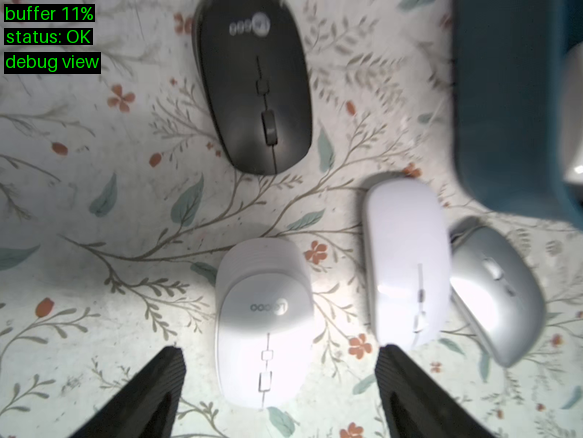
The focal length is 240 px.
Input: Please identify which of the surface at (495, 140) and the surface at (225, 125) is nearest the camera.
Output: The surface at (225, 125)
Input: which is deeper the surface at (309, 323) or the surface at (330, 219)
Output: The surface at (330, 219)
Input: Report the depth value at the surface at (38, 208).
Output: About 4.9 inches
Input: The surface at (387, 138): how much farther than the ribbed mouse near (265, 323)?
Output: About 1.8 inches
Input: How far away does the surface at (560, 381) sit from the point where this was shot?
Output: About 9.1 inches
